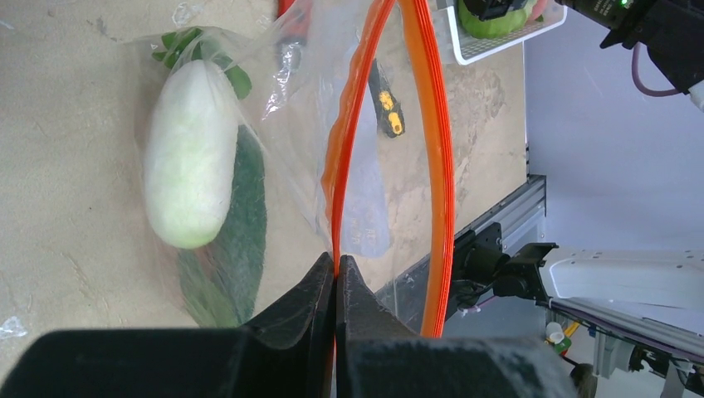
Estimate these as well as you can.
the white basket vs the white-green radish closest: The white-green radish.
the white-green radish len: 13 cm.
